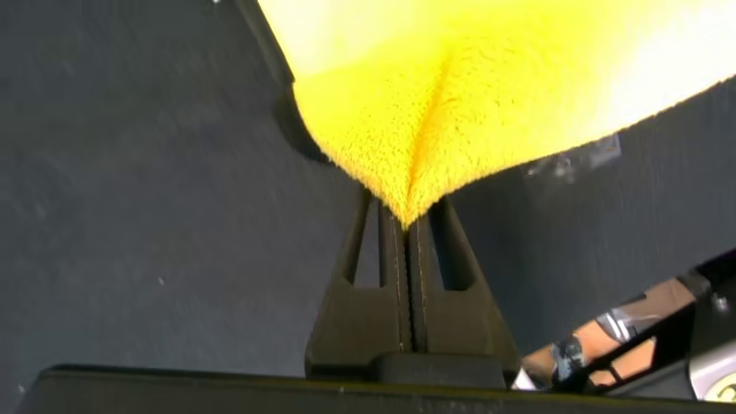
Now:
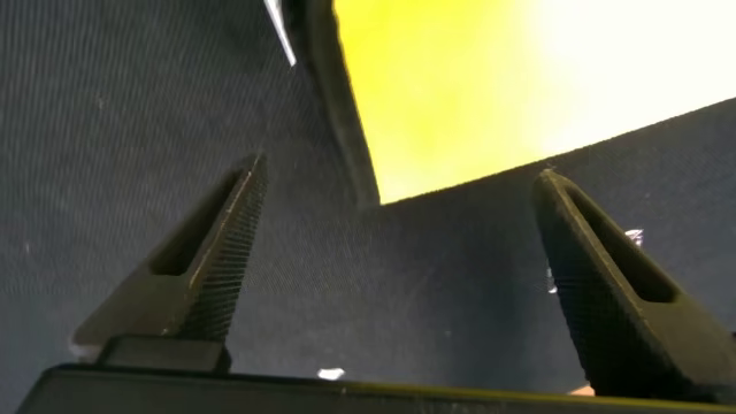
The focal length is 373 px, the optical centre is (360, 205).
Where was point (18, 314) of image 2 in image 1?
[47, 277]
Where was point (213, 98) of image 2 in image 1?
[159, 54]
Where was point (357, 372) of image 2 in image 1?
hidden
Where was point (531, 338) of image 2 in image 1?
[528, 259]
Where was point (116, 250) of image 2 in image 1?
[111, 208]
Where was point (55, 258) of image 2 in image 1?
[65, 221]
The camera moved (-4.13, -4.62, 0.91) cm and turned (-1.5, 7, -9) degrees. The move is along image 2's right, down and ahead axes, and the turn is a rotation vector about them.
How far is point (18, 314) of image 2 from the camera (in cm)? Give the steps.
In image 1: (47, 277)
Lens distortion: small
Corrected for the turn = (47, 277) rotated by (1.5, -7, 9) degrees = (-47, 216)
Disparity in y = 216 - 314 = -98 px
Pixels from centre = 216 - 205 = 11 px
Depth = (focal length × move down - pixels from centre × move ahead) / disparity = (373 × (-4.62) - 11 × 0.91) / (-98) = (-1723.26 - 10.01) / (-98) = -1733.27 / (-98) = 17.7 cm
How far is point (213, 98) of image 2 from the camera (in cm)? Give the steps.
In image 1: (159, 54)
Lens distortion: small
Corrected for the turn = (159, 54) rotated by (1.5, -7, 9) degrees = (123, -5)
Disparity in y = -5 - 98 = -103 px
Pixels from centre = -5 - 205 = -210 px
Depth = (focal length × move down - pixels from centre × move ahead) / disparity = (373 × (-4.62) - (-210) × 0.91) / (-103) = (-1723.26 - (-191.1)) / (-103) = -1532.16 / (-103) = 14.9 cm
